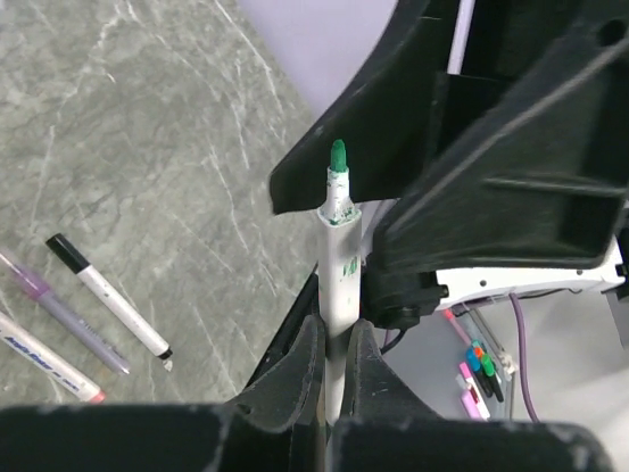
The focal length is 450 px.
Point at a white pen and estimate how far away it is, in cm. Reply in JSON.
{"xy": [61, 247], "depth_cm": 31.9}
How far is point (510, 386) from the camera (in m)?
0.943
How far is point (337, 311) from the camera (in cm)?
13.1
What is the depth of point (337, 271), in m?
0.123
